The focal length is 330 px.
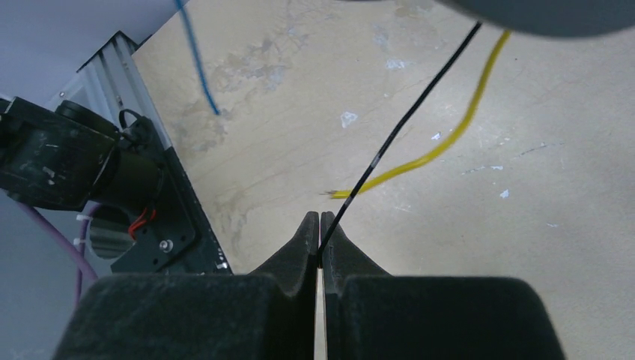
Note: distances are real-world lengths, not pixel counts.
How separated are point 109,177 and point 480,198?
1.078 ft

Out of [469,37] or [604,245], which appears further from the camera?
[469,37]

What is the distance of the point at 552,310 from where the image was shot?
21.6 cm

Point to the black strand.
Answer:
(405, 121)

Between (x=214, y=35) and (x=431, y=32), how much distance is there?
28.1cm

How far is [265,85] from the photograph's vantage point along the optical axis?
1.212ft

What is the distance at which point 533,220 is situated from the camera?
0.235m

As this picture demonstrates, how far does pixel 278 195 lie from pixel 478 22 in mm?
248

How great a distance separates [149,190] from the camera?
347mm

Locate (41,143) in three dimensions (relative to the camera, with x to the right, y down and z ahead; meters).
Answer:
(-0.216, -0.032, 0.246)

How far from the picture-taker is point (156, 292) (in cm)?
3.3

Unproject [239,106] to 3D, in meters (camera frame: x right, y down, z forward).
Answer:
(-0.096, -0.091, 0.374)

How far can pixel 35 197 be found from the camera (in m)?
0.249

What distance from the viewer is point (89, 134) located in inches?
10.55

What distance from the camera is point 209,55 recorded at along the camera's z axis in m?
0.422

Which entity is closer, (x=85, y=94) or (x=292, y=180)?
(x=292, y=180)

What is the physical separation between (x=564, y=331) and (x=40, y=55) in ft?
2.292

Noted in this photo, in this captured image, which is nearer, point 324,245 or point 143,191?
point 324,245
